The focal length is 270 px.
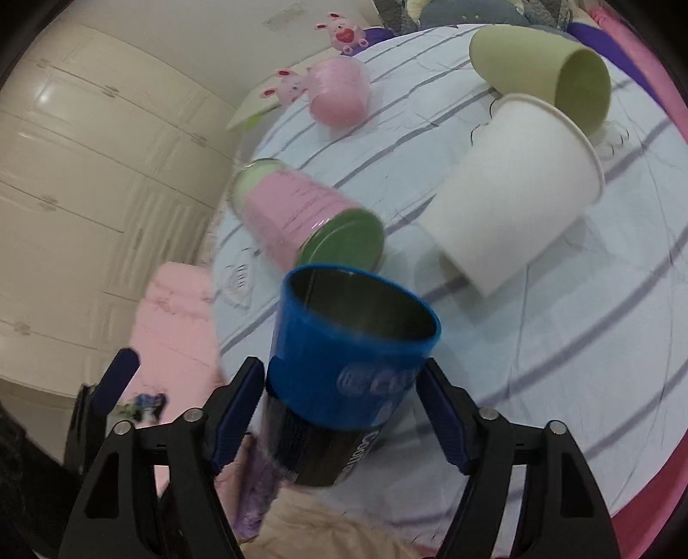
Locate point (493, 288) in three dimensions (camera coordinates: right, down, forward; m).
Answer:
(0.071, -0.003, 0.107)

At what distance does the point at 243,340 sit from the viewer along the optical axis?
23.1cm

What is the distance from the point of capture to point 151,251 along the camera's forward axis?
4.585 ft

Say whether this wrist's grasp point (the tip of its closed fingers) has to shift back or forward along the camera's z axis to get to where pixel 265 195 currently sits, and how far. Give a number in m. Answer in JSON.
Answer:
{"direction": "forward", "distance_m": 0.031}

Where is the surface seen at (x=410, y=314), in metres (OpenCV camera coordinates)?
(0.031, 0.009, 0.111)

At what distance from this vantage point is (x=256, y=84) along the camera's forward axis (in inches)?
48.56

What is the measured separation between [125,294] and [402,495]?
72.93 inches

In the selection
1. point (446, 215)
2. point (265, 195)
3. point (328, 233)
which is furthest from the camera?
point (265, 195)

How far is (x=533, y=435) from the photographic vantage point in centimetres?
6.1

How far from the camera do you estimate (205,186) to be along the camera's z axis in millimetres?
1582

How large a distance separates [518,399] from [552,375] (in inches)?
0.86

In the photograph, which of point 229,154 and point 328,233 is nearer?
point 328,233

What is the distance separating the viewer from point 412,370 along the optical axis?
8.5 centimetres

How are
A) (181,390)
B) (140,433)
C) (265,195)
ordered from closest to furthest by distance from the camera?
(140,433) → (265,195) → (181,390)

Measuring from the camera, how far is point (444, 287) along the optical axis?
0.470ft

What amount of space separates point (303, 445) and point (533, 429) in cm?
8.8

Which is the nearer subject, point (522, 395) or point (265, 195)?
point (522, 395)

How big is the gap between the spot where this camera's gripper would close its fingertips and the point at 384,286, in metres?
0.046

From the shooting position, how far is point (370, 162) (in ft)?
0.653

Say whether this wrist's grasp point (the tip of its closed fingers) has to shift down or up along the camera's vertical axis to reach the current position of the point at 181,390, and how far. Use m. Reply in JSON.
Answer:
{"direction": "down", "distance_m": 0.230}

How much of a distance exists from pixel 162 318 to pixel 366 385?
3.396 feet

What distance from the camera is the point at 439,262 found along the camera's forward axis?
14.8 cm

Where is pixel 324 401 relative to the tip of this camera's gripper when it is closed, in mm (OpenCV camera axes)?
(-6, -1, -46)

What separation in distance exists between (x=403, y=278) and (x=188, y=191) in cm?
183.8

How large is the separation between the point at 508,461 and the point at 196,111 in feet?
6.861

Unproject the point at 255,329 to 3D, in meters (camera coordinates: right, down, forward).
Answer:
(-0.073, 0.031, 0.224)

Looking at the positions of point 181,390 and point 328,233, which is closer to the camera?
point 328,233
